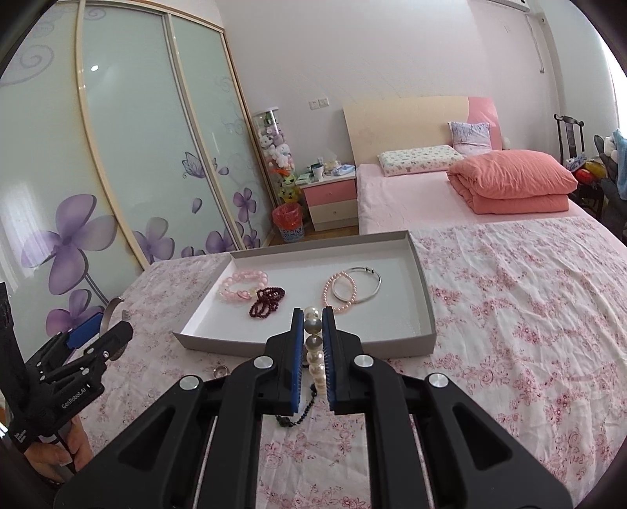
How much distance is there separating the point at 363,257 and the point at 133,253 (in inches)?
38.54

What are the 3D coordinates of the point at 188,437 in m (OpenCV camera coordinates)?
(-0.032, 0.048, 0.043)

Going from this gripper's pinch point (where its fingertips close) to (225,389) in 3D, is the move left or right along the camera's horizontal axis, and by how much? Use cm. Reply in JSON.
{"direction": "left", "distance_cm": 2.6}

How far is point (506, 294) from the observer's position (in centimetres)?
22.9

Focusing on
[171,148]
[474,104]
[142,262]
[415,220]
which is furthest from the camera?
[474,104]

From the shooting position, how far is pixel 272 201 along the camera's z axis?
2.396 meters

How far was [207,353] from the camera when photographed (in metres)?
0.281

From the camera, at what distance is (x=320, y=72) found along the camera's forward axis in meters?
1.686

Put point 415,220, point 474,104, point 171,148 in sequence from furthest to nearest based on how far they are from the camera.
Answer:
point 474,104, point 171,148, point 415,220

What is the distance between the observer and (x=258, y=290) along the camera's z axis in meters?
0.362

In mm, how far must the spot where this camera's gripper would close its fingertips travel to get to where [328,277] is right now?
230

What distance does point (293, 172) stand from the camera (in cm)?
212.2

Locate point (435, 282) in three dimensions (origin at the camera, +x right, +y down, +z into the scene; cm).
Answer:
(16.4, 3.7, 29.3)

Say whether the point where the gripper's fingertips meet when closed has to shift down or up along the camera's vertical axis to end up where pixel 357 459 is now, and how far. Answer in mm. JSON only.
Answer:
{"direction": "down", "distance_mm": 129}

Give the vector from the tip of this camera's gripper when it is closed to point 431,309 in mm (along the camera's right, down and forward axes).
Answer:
(119, 20, 91)

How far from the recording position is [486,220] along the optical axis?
892mm

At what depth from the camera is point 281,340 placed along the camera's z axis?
0.091m

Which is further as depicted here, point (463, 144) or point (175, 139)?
point (463, 144)

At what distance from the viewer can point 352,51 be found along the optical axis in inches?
60.27

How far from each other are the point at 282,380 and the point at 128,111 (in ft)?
4.579

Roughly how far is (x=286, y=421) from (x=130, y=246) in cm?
101.0

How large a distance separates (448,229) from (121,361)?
62.3cm

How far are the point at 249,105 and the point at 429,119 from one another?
1654 mm

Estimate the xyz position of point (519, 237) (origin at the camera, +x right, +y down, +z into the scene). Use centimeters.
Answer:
(35.9, -2.9, 30.7)

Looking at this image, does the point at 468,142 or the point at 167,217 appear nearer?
the point at 167,217

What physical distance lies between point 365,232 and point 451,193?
24.15 inches

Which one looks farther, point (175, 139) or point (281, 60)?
point (281, 60)
